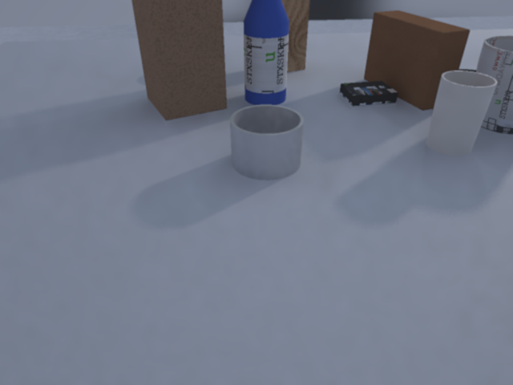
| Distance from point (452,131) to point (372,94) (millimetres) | 123 |
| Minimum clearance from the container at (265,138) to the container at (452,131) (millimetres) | 121 |
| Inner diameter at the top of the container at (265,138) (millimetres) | 54 |
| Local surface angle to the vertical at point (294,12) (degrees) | 0 |
